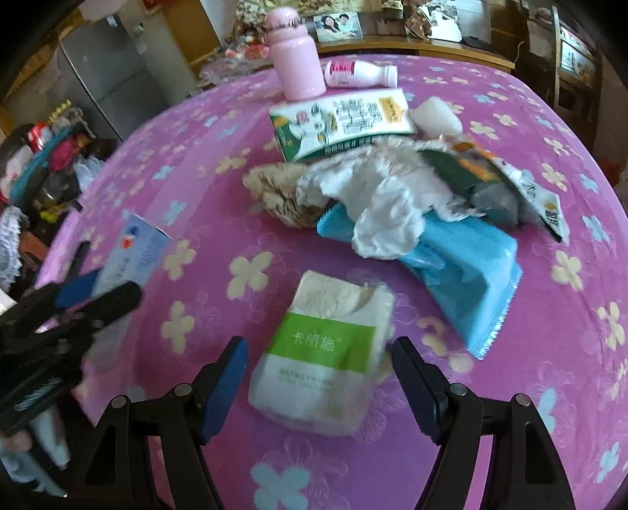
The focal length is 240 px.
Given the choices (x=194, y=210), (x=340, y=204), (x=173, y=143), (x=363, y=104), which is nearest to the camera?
(x=340, y=204)

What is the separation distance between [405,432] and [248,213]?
195mm

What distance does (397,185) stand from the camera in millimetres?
105

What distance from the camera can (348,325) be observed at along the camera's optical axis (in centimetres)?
11.2

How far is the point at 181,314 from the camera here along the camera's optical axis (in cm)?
16.7

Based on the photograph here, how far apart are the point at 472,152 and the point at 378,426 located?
0.558 feet

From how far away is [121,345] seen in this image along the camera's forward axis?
16.9cm

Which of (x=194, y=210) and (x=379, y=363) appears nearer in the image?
(x=379, y=363)

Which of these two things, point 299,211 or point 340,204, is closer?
point 340,204

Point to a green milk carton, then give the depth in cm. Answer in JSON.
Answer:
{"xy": [342, 122], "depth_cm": 15.7}

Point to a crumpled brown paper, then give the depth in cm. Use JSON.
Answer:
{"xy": [278, 191], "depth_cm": 15.5}

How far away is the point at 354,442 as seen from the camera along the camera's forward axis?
10.3cm

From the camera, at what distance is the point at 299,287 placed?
0.127m

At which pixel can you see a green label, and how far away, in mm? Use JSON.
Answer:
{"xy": [325, 357], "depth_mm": 106}

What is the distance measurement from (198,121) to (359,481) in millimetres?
611

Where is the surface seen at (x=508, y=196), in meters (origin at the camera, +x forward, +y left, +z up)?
(0.103, -0.113, 0.048)

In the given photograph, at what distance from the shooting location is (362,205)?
0.119 meters

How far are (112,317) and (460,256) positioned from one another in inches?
7.50

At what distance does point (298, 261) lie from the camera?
0.162 metres

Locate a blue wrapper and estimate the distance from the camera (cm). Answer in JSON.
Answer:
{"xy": [459, 259], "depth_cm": 10.5}

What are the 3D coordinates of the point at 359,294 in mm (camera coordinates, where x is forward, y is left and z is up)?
(120, -22, -8)
